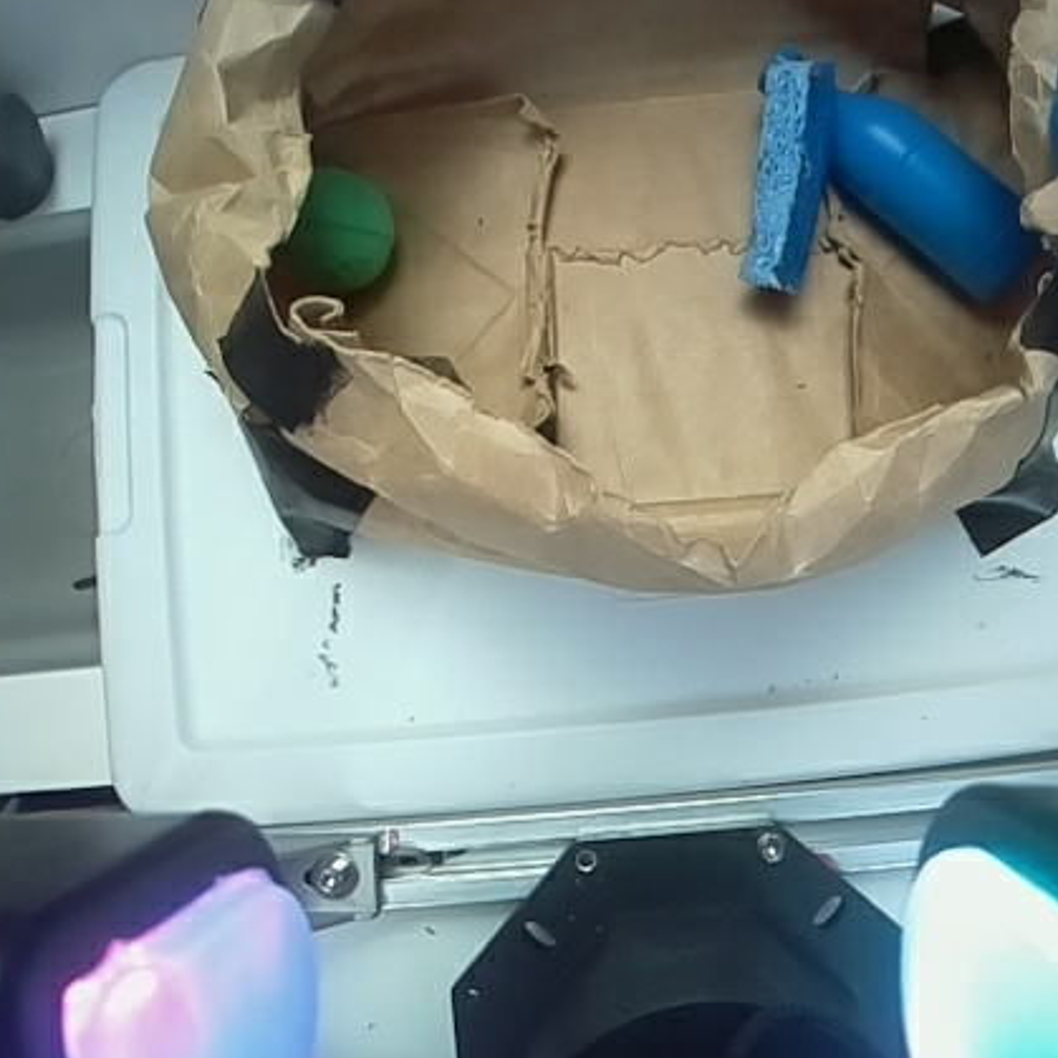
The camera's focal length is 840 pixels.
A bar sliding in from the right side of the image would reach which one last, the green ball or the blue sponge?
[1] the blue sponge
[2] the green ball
[2]
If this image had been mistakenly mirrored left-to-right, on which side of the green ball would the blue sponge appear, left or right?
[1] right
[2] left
[2]
